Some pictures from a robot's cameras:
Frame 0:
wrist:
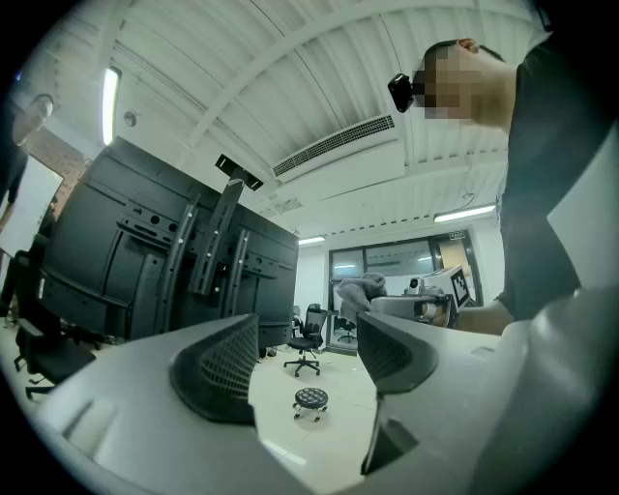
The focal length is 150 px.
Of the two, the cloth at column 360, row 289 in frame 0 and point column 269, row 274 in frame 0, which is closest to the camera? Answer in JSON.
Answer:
{"value": "cloth at column 360, row 289 in frame 0"}
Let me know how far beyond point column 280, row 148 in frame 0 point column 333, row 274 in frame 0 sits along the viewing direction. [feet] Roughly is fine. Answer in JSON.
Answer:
{"value_ft": 8}
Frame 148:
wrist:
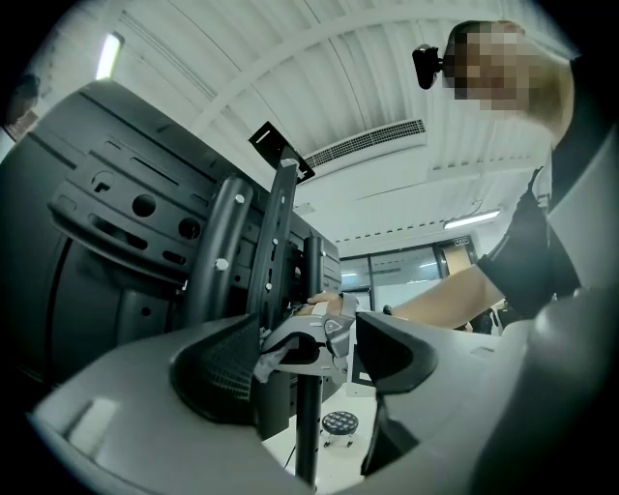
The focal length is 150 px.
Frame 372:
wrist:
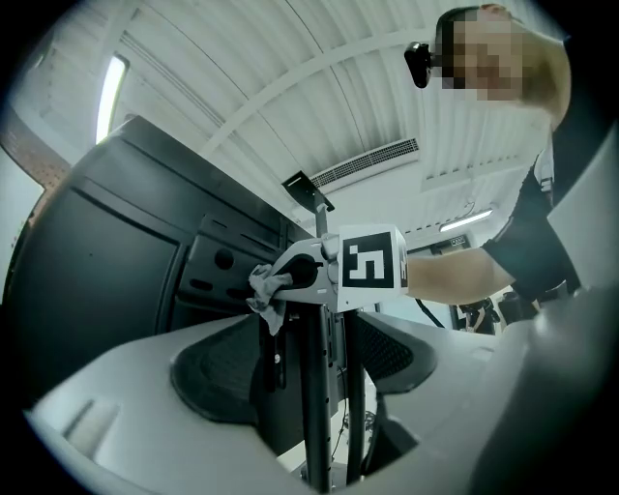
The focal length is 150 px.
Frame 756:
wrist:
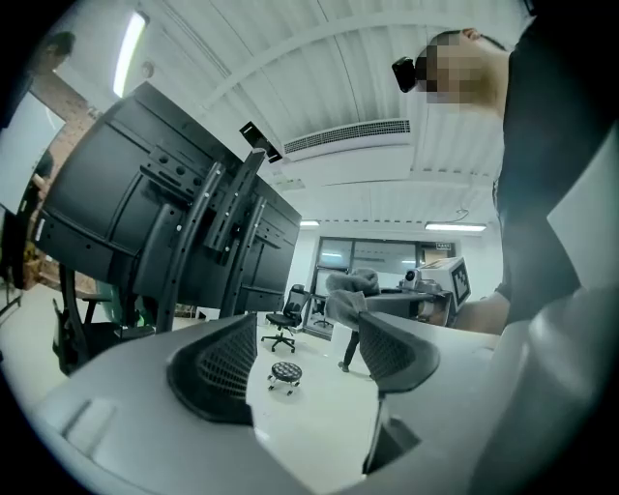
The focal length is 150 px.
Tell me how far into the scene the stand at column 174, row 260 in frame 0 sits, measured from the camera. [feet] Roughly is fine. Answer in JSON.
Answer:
{"value_ft": 1}
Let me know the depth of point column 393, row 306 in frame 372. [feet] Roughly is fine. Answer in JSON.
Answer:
{"value_ft": 10}
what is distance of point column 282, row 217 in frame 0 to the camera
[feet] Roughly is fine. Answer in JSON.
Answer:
{"value_ft": 11}
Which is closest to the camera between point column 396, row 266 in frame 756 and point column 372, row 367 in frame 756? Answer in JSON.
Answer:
{"value": "point column 372, row 367 in frame 756"}
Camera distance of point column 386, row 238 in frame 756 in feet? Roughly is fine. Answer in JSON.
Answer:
{"value_ft": 12}
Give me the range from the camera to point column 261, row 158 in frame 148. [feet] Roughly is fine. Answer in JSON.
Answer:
{"value_ft": 5}
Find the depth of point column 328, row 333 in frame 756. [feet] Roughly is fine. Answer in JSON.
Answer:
{"value_ft": 11}
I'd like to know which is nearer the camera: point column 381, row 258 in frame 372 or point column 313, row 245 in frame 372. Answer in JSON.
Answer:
{"value": "point column 381, row 258 in frame 372"}
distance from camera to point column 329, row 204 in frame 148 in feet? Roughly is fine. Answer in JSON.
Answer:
{"value_ft": 6}
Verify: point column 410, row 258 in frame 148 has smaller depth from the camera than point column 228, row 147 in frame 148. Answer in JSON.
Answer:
{"value": false}
